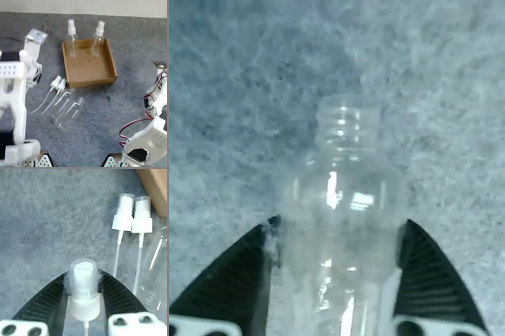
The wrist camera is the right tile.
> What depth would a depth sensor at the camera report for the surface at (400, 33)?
0.097 m.
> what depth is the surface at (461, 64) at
0.100 m.
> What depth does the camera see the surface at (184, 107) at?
0.111 m.
